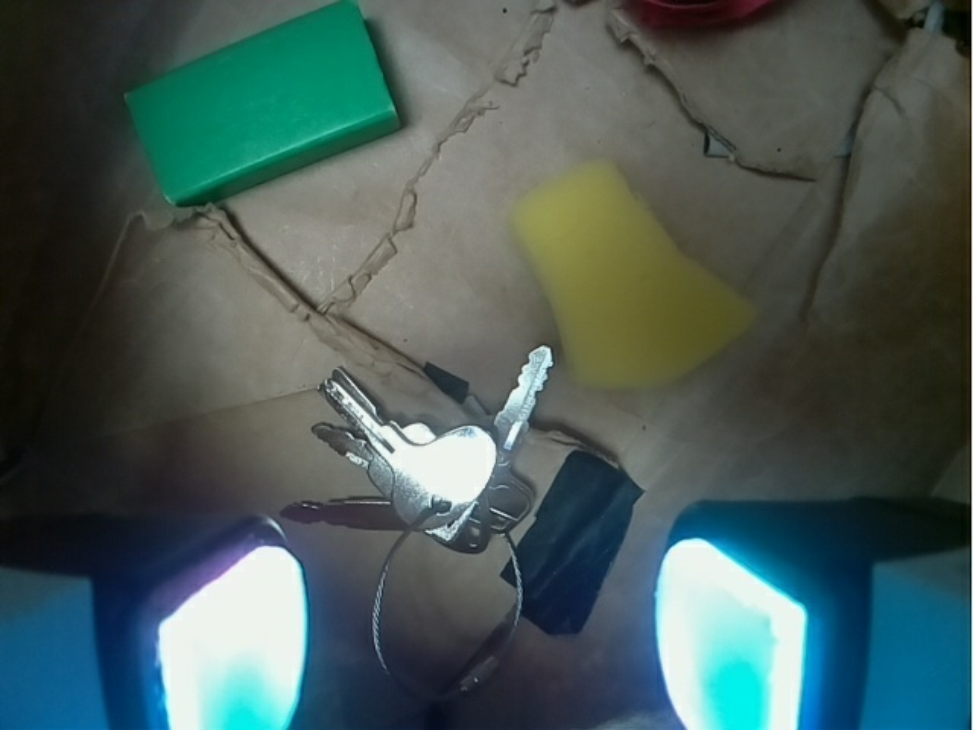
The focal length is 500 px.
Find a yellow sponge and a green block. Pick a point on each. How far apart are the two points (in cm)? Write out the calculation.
Yellow sponge: at (624, 282), depth ≈ 11.2 cm
Green block: at (263, 104), depth ≈ 11.7 cm
Offset in the image plane ≈ 9.5 cm
Depth offset = 11.7 - 11.2 = 0.5 cm
Straight-line distance = √(offset in the image plane² + depth offset²) = √(9.5² + 0.5²) = 9.5 cm
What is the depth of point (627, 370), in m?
0.117
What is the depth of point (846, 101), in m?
0.127
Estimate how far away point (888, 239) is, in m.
0.117
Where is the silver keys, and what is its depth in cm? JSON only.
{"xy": [435, 457], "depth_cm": 13.4}
